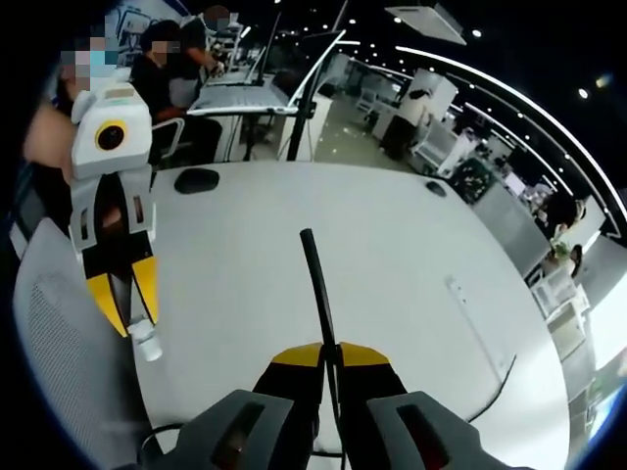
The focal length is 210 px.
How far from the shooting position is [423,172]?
2.541m

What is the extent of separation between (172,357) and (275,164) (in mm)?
480

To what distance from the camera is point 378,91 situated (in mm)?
3904

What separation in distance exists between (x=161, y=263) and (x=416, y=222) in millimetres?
583

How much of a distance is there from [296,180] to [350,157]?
8.000 ft

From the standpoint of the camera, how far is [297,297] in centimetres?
28.4

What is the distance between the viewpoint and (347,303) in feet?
0.993

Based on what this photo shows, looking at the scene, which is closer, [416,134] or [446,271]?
[446,271]

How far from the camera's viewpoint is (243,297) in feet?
0.847

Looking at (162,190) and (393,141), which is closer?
(162,190)

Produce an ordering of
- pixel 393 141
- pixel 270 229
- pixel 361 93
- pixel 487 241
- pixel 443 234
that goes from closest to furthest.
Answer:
pixel 270 229, pixel 443 234, pixel 487 241, pixel 393 141, pixel 361 93

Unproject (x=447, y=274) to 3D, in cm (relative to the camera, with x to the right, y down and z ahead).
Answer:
(29.3, 7.4, 42.5)

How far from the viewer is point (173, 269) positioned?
24.3 cm

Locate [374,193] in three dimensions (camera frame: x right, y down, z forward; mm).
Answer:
(144, -140, 555)

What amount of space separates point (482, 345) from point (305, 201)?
51.1 cm

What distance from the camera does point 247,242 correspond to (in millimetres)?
319

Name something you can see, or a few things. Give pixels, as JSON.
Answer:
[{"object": "gland", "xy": [148, 345]}]

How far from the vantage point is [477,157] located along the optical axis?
6.323ft
